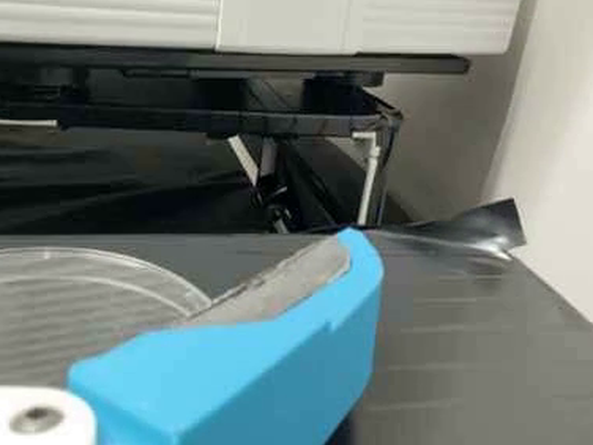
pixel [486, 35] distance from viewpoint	412 mm
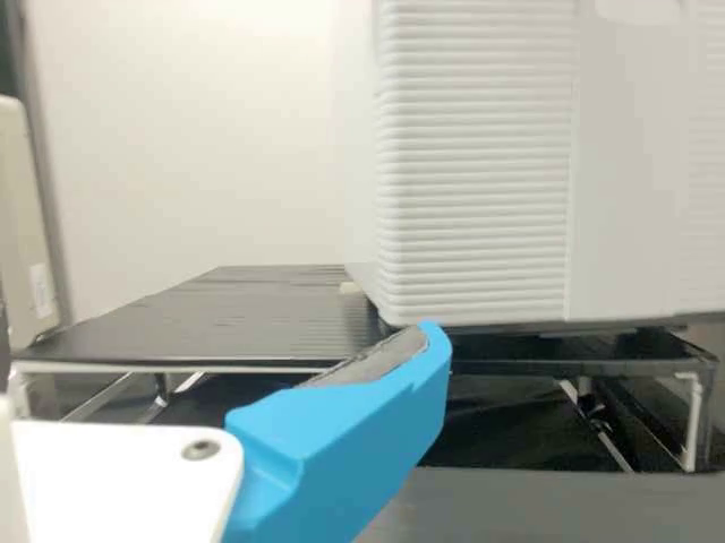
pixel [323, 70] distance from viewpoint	1046 mm
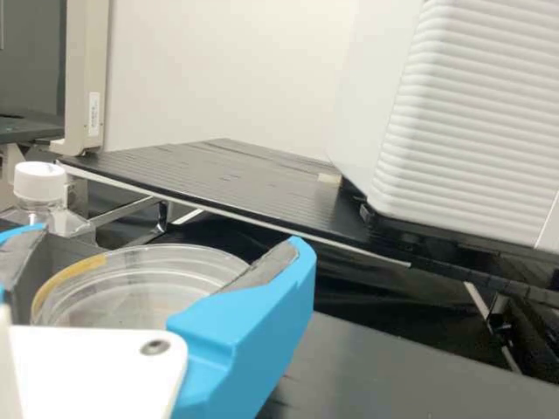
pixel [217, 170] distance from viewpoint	466 mm
